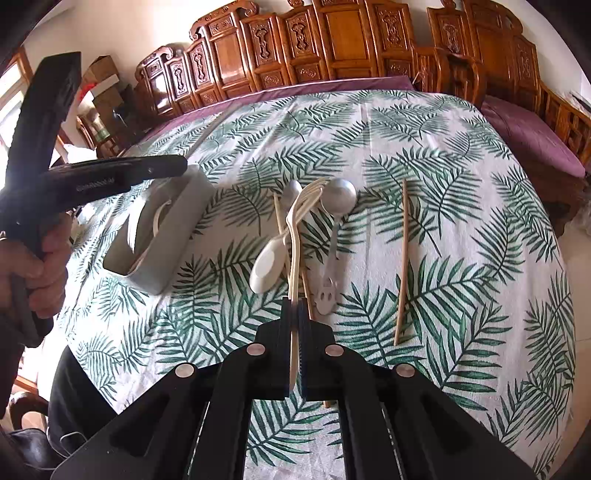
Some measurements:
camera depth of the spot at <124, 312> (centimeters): 26.1
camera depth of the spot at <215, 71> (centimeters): 106.4
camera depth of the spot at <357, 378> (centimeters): 6.5
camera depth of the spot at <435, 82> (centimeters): 47.3
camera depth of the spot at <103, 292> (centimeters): 30.1
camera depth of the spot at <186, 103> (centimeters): 128.0
